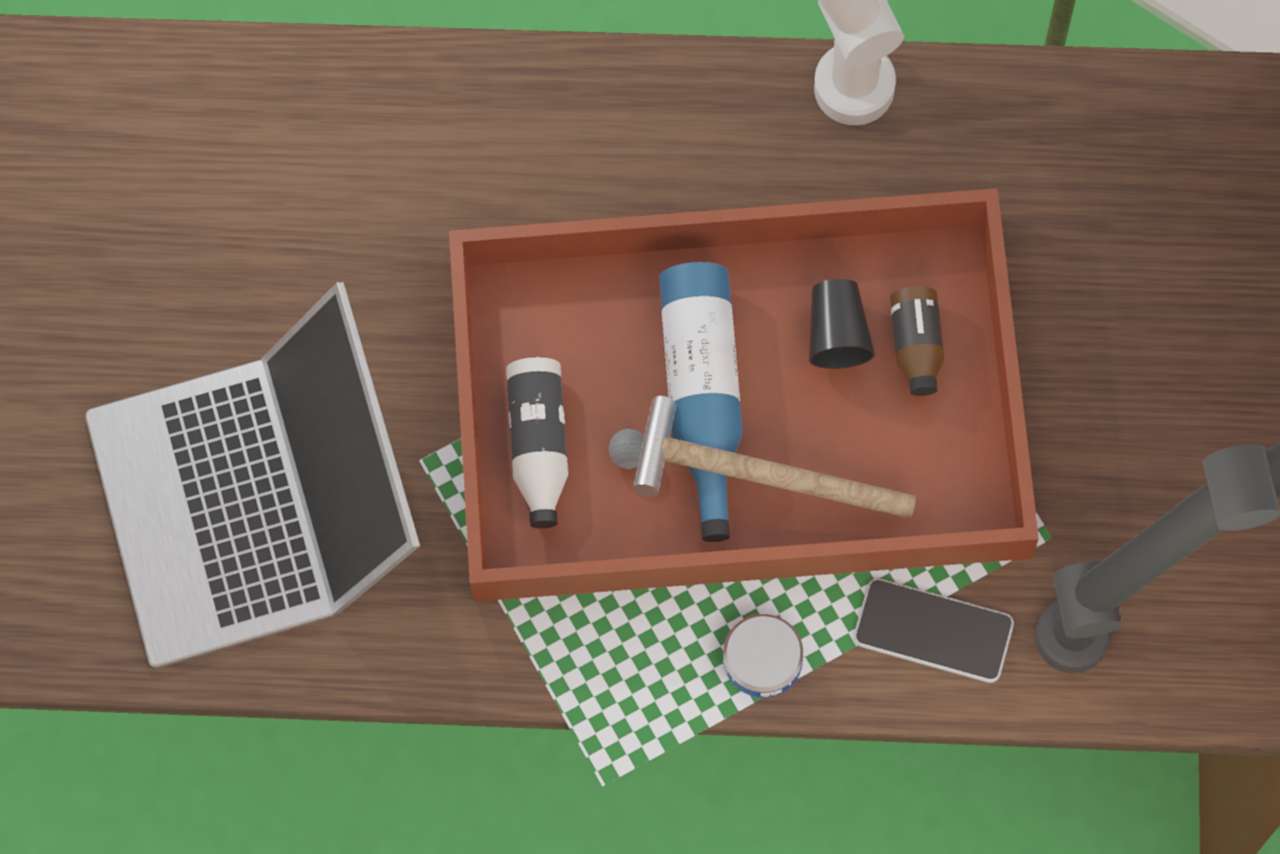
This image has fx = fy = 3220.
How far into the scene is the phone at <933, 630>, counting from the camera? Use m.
3.43 m.
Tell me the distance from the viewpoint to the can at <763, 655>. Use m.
3.39 m.
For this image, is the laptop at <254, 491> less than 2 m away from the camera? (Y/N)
N.
